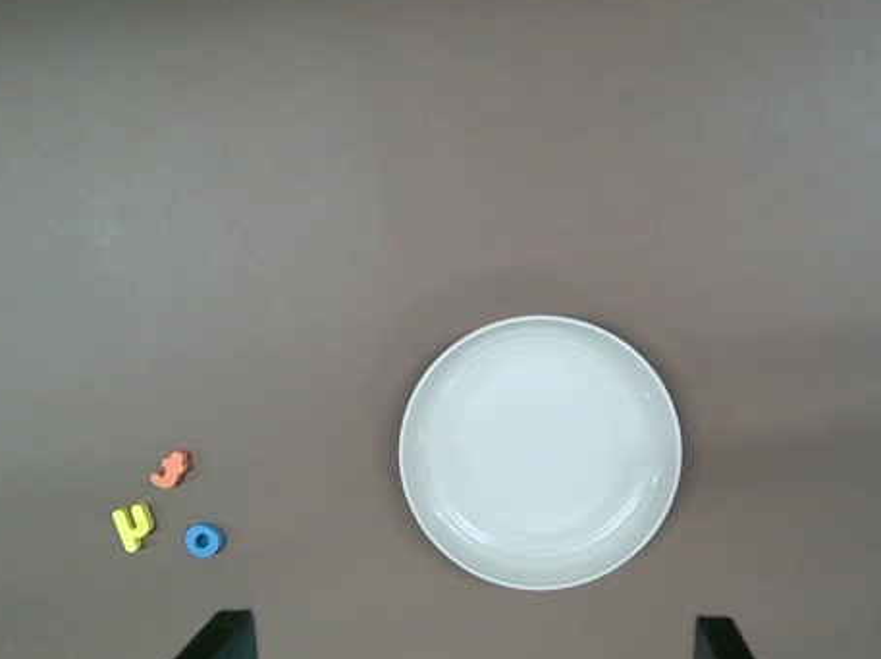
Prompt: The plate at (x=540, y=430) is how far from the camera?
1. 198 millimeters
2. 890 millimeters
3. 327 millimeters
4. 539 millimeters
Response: 4. 539 millimeters

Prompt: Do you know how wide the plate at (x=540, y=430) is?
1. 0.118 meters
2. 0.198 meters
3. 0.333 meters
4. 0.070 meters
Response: 2. 0.198 meters

